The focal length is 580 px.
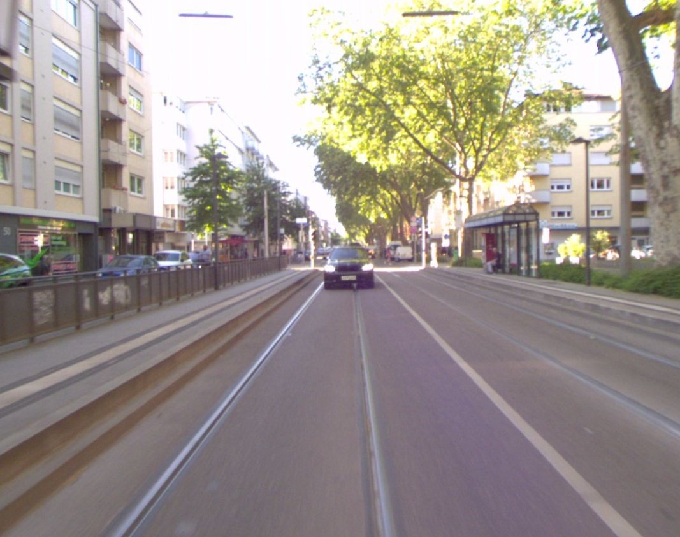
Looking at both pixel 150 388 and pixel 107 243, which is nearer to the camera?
pixel 150 388

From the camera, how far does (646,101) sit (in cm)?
1319

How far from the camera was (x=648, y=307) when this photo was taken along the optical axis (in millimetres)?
11959

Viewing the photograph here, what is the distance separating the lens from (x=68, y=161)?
27847 mm

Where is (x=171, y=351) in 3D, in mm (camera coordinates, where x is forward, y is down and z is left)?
(8004, 1133, 2304)

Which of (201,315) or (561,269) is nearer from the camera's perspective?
(201,315)

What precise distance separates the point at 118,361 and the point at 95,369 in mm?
460

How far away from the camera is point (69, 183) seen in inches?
1107

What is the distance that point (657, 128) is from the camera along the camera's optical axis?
13141 mm

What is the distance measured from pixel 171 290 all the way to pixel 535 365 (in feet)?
31.9

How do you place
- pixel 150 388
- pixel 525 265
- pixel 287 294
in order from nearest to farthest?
1. pixel 150 388
2. pixel 287 294
3. pixel 525 265

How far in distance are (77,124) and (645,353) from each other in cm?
2808

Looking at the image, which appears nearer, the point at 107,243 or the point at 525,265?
the point at 525,265

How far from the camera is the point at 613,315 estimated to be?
10.9 m

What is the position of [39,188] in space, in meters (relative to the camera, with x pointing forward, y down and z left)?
(25.30, -3.46, 12.98)

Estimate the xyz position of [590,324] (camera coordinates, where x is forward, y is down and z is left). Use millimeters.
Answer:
(11455, 1100, -4972)

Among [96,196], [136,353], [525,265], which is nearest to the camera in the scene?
[136,353]

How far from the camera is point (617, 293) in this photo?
1523cm

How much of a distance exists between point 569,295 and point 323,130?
47140 mm

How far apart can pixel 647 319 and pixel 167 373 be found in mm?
8061

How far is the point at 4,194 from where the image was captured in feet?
75.3

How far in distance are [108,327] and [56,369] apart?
13.4ft

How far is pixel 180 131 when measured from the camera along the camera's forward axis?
57.3m
